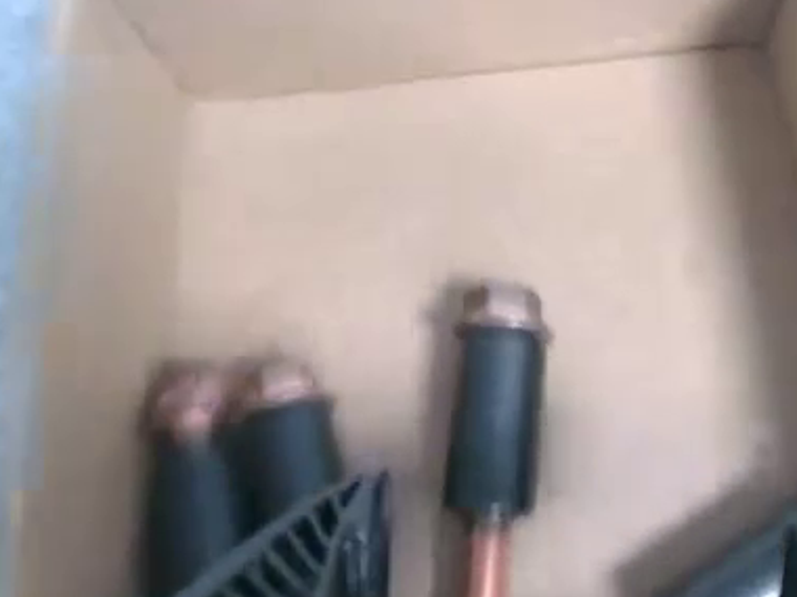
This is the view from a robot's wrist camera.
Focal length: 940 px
Q1. What's the distance from my viewpoint to the black cylindrical metal sleeve at column 500, row 386?
A1. The black cylindrical metal sleeve at column 500, row 386 lies at roughly 18.6 centimetres from the camera.

Q2. Grasp planning: width of the black cylindrical metal sleeve at column 500, row 386?
A2. Width-wise, the black cylindrical metal sleeve at column 500, row 386 comes in at 1.7 centimetres.

Q3. Give the true size of the black cylindrical metal sleeve at column 500, row 386 along its longest axis.
A3. Taking its longest dimension, the black cylindrical metal sleeve at column 500, row 386 measures about 3.8 centimetres.

Q4. I want to know how far the cardboard box at column 649, row 112 is from the camera.
A4. From the lens, the cardboard box at column 649, row 112 is about 22.4 centimetres away.

